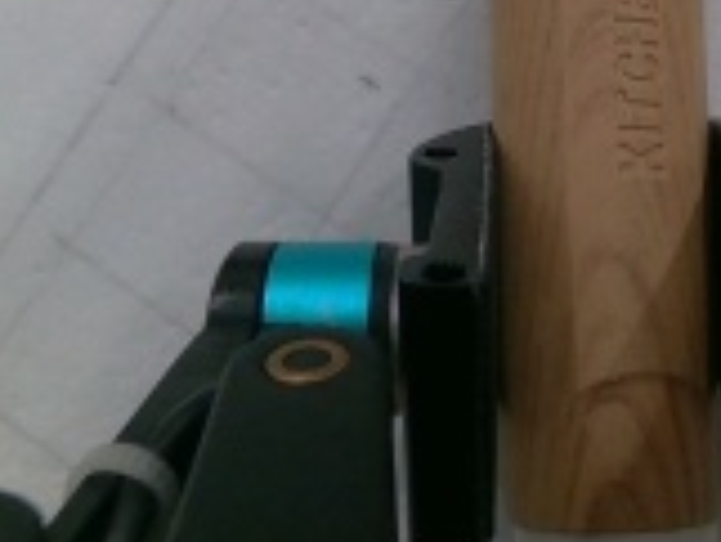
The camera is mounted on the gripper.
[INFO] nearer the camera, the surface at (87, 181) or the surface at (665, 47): The surface at (665, 47)
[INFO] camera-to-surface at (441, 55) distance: 0.11 meters
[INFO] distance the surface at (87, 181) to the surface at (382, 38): 0.04 meters
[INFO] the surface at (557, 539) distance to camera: 0.08 meters
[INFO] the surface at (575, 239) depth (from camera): 0.08 meters
